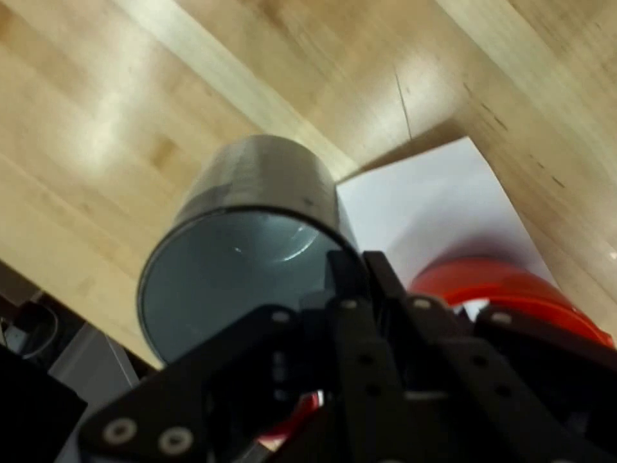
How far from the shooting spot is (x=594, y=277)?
36.6 centimetres

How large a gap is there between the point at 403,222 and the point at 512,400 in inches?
10.73

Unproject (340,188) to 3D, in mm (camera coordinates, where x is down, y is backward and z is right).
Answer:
(-32, -347, 23)

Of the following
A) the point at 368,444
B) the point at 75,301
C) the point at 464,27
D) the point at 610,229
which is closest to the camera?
the point at 368,444

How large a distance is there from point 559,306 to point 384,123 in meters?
0.15

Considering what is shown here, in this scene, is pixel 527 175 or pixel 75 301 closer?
pixel 527 175

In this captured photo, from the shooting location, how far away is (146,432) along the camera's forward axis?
80 mm

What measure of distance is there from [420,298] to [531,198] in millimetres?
247

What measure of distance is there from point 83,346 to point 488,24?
4.277 feet

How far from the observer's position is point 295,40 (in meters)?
0.30

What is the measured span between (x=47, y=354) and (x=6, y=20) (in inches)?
59.48

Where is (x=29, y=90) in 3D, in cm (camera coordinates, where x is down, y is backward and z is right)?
(-10.5, -33.8, -20.8)

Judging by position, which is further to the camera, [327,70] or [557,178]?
[557,178]

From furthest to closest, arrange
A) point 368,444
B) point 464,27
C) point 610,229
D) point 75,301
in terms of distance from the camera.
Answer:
1. point 75,301
2. point 610,229
3. point 464,27
4. point 368,444

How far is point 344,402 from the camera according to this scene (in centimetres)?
8.5

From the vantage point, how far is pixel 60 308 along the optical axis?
1.60 metres

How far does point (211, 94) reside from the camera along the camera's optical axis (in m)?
0.33

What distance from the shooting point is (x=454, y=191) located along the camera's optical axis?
33.9 cm

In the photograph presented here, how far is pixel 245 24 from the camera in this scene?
302 millimetres

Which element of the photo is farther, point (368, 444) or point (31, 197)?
point (31, 197)

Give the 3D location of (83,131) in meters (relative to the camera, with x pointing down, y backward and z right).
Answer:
(-0.077, -0.351, -0.173)

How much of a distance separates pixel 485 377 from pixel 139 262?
36.3cm

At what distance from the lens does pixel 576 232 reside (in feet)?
1.15
